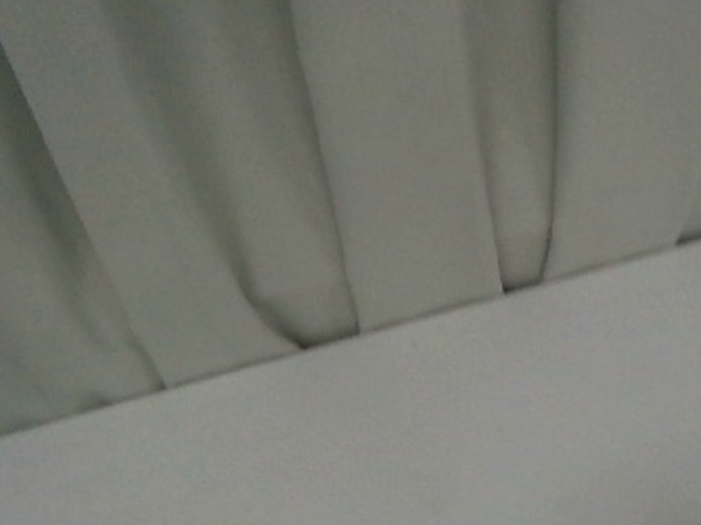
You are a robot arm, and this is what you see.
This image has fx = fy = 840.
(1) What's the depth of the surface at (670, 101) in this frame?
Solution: Maybe 442 mm.
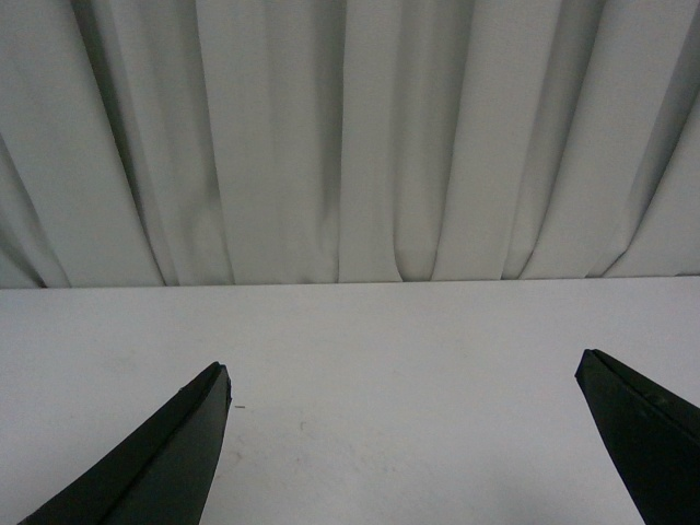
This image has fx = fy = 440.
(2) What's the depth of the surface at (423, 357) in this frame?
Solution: Maybe 475 mm.
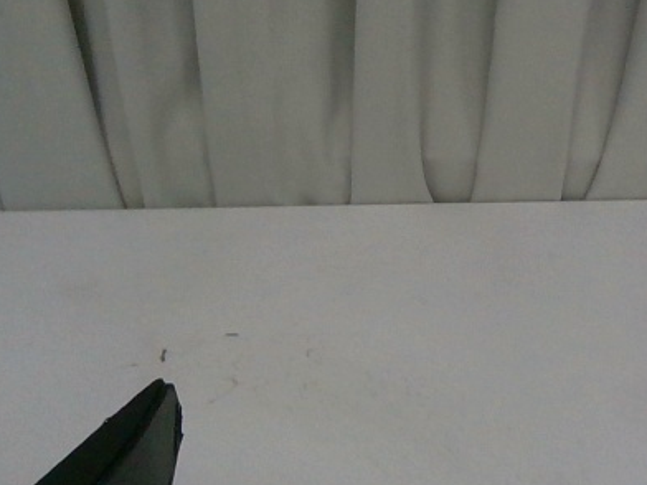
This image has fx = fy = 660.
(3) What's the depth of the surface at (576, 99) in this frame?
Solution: Maybe 580 mm.
